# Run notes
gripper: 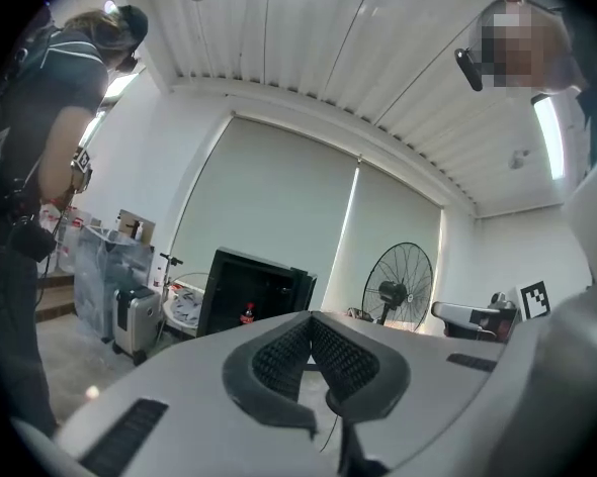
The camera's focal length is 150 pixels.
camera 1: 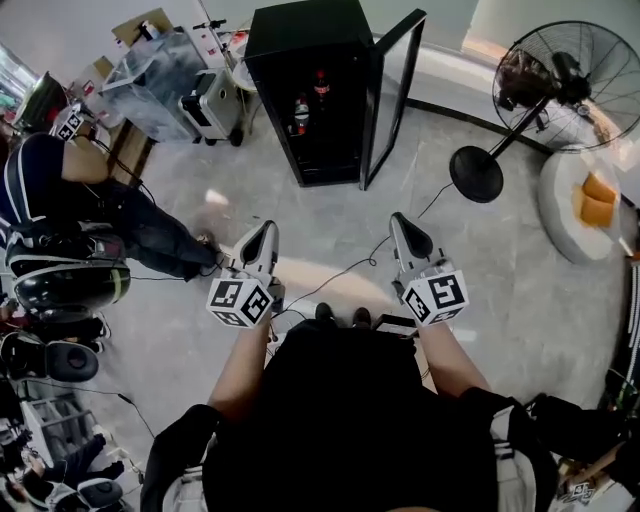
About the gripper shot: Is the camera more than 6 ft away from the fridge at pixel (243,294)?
No.

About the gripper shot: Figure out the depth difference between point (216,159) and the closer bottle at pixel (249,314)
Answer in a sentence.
That's about 2.8 ft.

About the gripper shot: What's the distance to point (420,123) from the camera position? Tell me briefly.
Somewhere near 4.0 ft.

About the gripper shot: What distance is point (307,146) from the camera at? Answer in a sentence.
I'd estimate 5.6 ft.

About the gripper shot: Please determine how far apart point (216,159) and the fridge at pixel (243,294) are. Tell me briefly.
Estimated: 5.2 ft.

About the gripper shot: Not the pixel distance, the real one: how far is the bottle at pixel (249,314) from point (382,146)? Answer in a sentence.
It comes to 7.4 ft.

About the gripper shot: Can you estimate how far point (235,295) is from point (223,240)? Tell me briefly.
Just about 2.8 ft.

